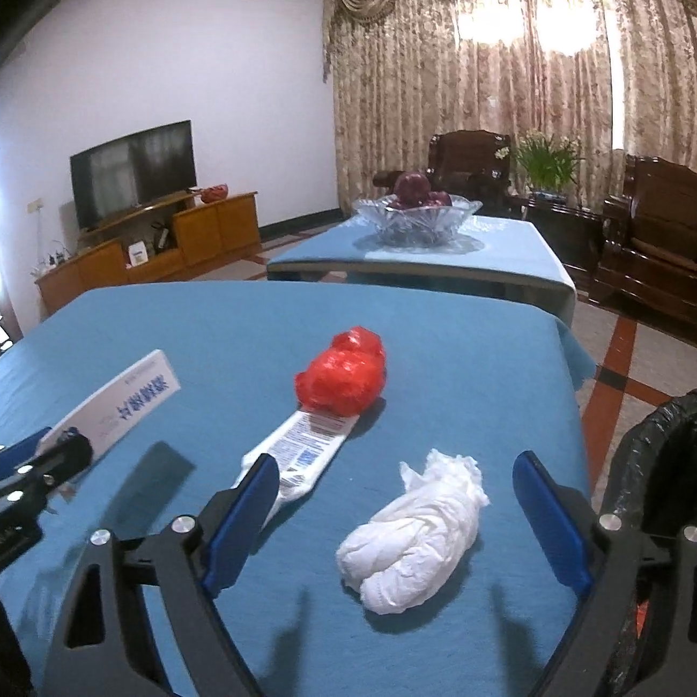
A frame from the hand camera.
Compute the real length of the red plastic bag at (343, 378). Use millimetres. Format: JSON
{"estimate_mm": 77}
the red plastic bag at (343, 378), width
Use millimetres. Format: JSON
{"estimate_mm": 50}
What's the length of the vector from the plant at (549, 161) to the red plastic bag at (343, 378), in millimetres? Format: JSON
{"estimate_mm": 2073}
